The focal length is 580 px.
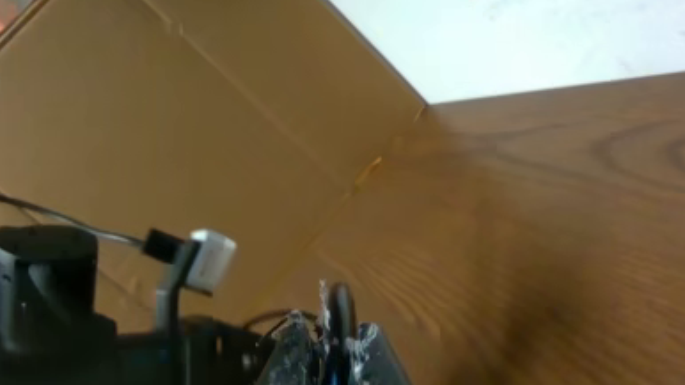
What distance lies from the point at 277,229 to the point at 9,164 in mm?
445

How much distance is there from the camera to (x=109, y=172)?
92.6 cm

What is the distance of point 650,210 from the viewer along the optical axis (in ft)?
1.54

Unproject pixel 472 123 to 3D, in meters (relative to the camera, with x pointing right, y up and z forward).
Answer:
(0.193, 0.103, 0.857)

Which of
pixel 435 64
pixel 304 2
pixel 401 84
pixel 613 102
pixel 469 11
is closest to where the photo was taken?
pixel 613 102

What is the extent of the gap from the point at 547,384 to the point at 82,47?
0.82 meters

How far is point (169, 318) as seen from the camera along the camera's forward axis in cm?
38.7

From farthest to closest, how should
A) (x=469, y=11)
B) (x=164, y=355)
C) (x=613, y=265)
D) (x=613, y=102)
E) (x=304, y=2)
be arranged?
(x=304, y=2), (x=469, y=11), (x=613, y=102), (x=613, y=265), (x=164, y=355)

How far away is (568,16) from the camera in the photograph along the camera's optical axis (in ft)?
2.01

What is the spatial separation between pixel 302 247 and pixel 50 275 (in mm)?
723

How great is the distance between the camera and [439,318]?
22.97 inches

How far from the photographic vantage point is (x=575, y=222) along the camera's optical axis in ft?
1.74

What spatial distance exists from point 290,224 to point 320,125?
0.18 m

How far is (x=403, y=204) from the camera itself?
33.27 inches

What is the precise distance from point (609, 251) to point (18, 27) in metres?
0.88

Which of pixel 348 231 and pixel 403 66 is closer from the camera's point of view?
pixel 348 231

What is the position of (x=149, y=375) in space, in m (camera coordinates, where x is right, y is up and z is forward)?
(-0.121, -0.115, 0.363)

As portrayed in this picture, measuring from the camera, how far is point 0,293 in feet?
1.04

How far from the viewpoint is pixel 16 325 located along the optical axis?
1.047 feet

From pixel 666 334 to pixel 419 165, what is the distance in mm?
543

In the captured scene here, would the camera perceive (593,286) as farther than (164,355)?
Yes

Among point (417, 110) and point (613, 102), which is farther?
point (417, 110)

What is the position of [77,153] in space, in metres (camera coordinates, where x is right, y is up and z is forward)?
(-0.427, 0.063, 0.908)
